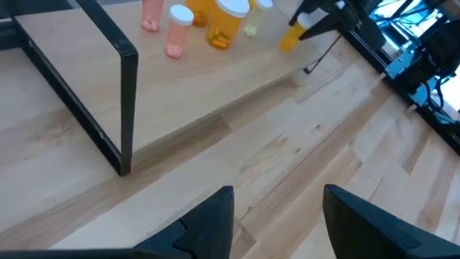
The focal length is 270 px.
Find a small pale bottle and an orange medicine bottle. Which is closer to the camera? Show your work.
Small pale bottle: at (180, 13), depth: about 30.2 cm
Orange medicine bottle: at (221, 29), depth: about 36.7 cm
Depths: 30.2 < 36.7
Closer: small pale bottle
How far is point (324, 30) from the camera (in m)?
0.388
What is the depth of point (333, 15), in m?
0.367
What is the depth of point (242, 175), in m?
0.361
